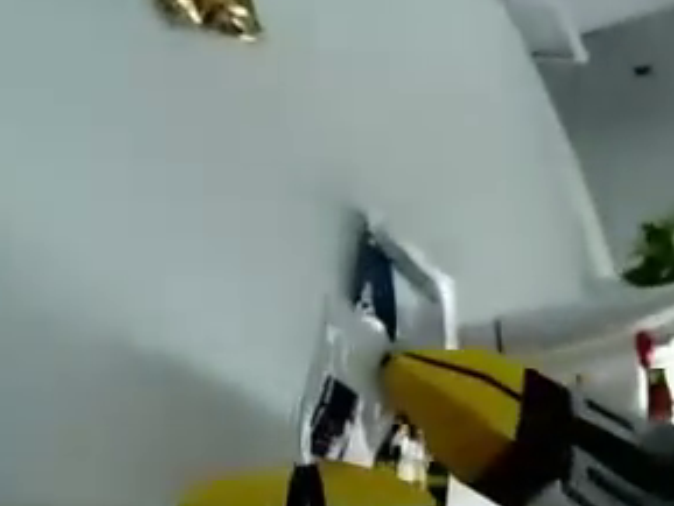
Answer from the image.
**Estimate the true distance between the surface at (x=155, y=285) and the surface at (x=313, y=271). Use cm. Round it. Digits only.**
8

**40 cm: is the surface at (x=278, y=108) farther than that from the camera?**
Nope

**How far back from the lens is the surface at (x=255, y=339), in cm? Round it. Digits only.**
18

**Say which is nearer to the lens: the surface at (x=313, y=271) or the surface at (x=346, y=108).**
surface at (x=313, y=271)

